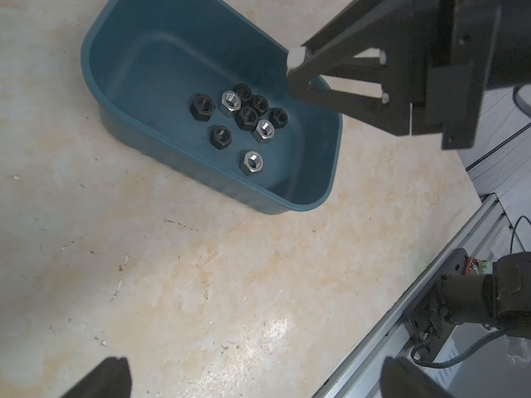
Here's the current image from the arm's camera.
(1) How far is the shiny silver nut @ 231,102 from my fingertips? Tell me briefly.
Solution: My estimate: 28.5cm.
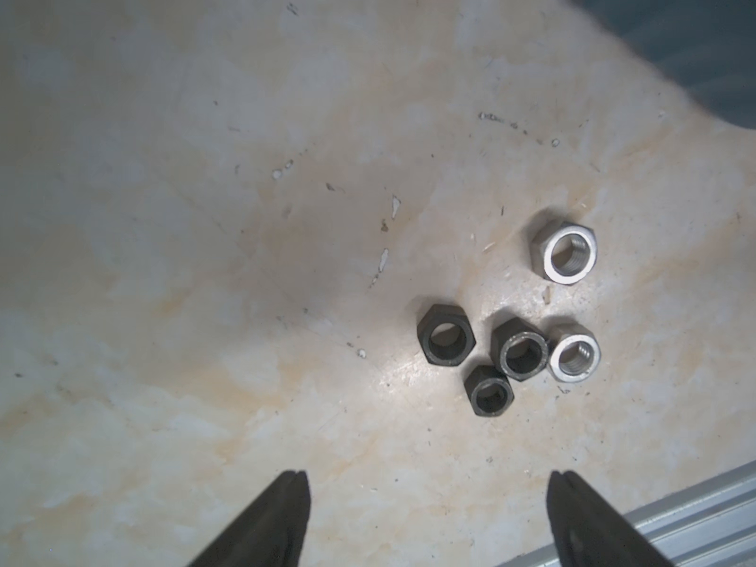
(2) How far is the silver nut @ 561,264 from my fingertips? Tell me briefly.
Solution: My estimate: 10.4cm.
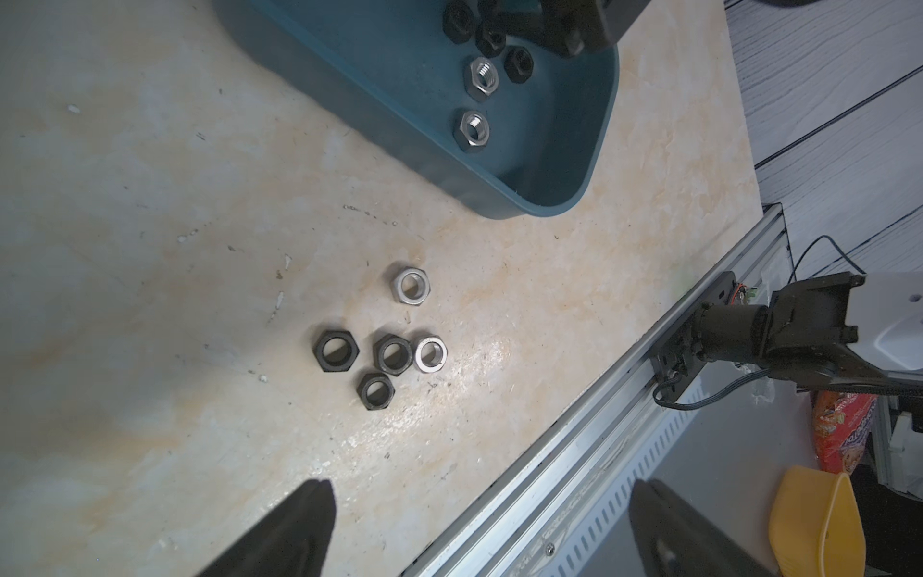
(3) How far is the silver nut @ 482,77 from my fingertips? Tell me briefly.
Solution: My estimate: 26.1cm.
